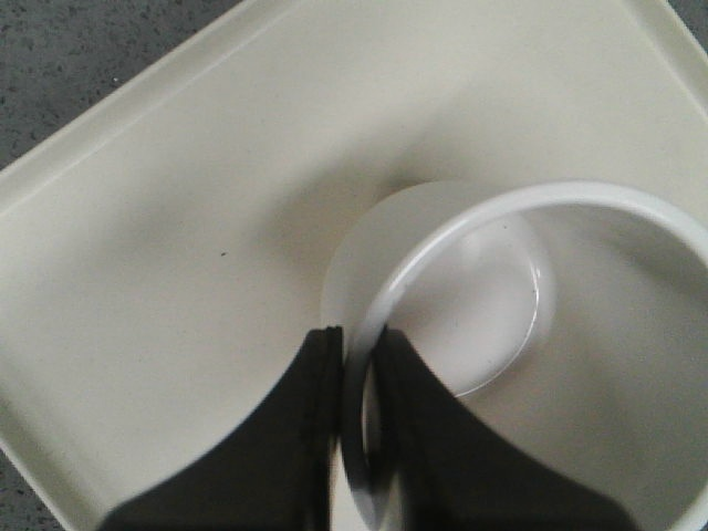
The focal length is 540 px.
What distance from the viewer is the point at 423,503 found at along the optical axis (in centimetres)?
6.5

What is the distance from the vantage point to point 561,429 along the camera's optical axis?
167 mm

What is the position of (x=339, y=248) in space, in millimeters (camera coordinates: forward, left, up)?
(204, 6, -3)

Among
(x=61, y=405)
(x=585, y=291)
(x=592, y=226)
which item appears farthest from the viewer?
(x=61, y=405)

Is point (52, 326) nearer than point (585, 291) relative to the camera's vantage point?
No

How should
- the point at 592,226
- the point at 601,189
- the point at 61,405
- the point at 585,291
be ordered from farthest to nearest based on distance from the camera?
the point at 61,405 > the point at 585,291 > the point at 592,226 > the point at 601,189

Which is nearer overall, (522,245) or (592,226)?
(592,226)

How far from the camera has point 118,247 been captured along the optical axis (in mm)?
207

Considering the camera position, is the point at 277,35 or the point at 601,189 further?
the point at 277,35

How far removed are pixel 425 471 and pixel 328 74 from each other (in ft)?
0.588

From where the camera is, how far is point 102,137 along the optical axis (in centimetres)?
20.6

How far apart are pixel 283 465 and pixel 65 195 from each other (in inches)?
6.89

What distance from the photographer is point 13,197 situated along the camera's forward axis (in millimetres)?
202

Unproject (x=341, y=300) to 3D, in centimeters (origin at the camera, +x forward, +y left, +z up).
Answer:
(19.9, 0.5, -2.2)

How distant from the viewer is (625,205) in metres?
0.110

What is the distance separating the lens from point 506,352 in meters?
0.192

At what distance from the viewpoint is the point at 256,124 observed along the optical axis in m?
0.214

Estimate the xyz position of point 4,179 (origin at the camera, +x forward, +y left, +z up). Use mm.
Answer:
(196, 125, 22)

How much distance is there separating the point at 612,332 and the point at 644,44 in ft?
0.459

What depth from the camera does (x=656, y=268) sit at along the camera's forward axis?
144 millimetres

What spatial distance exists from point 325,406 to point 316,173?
13.9 cm

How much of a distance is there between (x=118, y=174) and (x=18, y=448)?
10.4 centimetres
